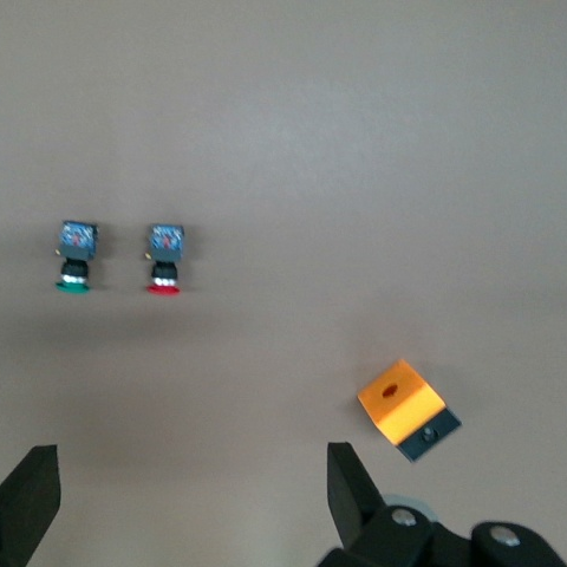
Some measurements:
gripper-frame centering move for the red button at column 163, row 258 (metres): left by 0.052, up by 0.050
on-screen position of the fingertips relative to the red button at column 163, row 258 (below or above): below
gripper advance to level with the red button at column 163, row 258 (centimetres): 34.5
